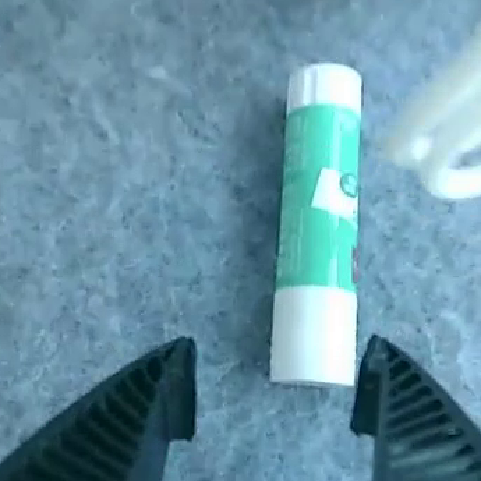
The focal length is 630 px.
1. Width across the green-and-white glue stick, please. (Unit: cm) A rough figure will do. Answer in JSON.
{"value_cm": 2}
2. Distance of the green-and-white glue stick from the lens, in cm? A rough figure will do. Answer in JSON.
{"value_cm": 15}
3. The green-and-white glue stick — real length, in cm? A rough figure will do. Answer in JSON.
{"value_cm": 8}
